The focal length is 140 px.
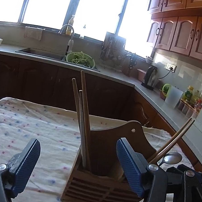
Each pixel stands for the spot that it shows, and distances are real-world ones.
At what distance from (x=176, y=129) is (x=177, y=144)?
0.13m

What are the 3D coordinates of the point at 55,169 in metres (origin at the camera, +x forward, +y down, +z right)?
(0.277, 0.159, -0.101)

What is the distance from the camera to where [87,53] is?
1.62 m

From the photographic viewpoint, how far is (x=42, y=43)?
1.45m

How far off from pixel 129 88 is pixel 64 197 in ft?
3.91

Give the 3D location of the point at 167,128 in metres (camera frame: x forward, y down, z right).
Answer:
(0.777, 0.167, 0.419)

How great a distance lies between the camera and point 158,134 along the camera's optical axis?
2.001 ft

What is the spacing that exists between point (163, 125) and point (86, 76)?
750mm

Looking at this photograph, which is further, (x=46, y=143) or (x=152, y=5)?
(x=152, y=5)

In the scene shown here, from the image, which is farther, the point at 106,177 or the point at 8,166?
the point at 106,177

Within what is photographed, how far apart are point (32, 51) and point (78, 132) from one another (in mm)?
1296

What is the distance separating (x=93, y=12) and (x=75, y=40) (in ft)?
1.73

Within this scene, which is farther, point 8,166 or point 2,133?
point 2,133

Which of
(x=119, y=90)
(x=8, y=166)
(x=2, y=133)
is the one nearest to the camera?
(x=8, y=166)

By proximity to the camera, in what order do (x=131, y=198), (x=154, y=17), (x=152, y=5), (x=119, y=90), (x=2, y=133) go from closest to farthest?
(x=131, y=198), (x=2, y=133), (x=119, y=90), (x=152, y=5), (x=154, y=17)

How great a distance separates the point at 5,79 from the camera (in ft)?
3.40

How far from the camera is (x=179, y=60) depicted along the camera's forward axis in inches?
56.66

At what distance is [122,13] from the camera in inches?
64.97

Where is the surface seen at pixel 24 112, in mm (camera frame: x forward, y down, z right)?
(414, 39, -258)

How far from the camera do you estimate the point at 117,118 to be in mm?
1428

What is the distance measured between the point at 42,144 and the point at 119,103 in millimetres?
1084

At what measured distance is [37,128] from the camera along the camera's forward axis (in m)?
0.38

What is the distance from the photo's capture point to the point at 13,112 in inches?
15.44
